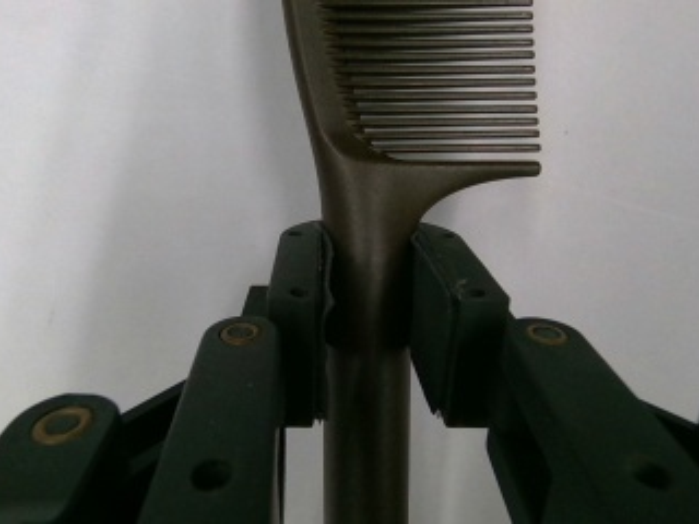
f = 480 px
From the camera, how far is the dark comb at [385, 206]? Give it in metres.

About 0.094 m from the camera.

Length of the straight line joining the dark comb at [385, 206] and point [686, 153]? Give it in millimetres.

Best guess: 89 mm.

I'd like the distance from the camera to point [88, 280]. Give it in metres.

Point [88, 280] sits about 0.123 m away.

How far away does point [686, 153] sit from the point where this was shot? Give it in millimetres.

About 126 mm from the camera.

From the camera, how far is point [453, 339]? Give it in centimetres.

Maybe 7.6 cm.

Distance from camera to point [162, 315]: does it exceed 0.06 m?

yes

